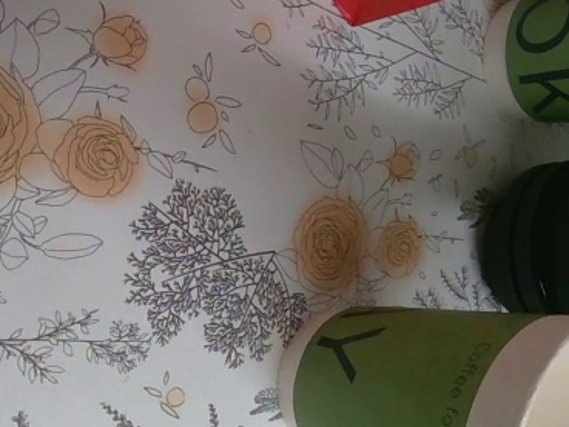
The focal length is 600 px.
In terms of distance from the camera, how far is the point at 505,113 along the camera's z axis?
32.5 cm

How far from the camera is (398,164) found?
0.924 ft

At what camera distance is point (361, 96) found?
267 millimetres

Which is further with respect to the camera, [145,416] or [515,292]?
[515,292]

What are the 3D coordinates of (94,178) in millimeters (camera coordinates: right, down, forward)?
(-63, -12, 195)

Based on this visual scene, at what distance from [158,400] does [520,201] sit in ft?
0.631

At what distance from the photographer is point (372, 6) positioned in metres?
0.246

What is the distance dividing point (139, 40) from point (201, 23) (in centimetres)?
2.6

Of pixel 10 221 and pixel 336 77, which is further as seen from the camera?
pixel 336 77

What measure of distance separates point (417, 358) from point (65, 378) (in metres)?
0.113

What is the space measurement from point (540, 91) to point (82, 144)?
0.693 feet

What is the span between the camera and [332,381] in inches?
8.35

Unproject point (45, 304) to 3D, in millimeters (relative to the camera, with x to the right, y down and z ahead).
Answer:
(-77, 29, 184)

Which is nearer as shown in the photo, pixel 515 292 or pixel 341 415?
pixel 341 415

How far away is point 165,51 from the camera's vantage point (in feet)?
0.690

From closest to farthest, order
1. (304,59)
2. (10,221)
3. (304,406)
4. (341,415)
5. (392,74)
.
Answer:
(10,221), (341,415), (304,406), (304,59), (392,74)

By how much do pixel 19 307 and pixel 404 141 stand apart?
0.183 metres

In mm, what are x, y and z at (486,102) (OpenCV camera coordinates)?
(99, -55, 319)

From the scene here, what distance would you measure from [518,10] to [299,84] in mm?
125

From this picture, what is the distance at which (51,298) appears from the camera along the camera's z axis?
186 millimetres

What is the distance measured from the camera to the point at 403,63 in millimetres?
282

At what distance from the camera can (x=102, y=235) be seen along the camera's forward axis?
19.6 centimetres

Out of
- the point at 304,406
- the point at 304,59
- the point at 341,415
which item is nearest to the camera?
the point at 341,415
